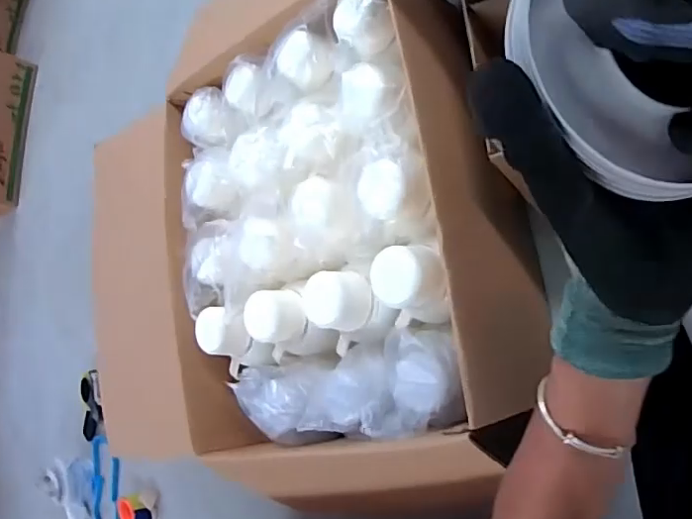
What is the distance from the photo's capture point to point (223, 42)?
3.371 feet

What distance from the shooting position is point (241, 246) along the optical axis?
0.966 metres

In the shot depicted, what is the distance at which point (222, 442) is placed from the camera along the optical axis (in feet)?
3.349

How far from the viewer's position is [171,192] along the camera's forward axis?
109.7cm

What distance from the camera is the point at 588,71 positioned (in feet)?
0.699

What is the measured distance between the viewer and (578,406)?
0.299m

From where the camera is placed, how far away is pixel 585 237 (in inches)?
8.89

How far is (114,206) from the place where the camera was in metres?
1.171

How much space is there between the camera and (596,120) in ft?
0.705

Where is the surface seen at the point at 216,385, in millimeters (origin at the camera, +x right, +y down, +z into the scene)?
(-234, 224, 1052)
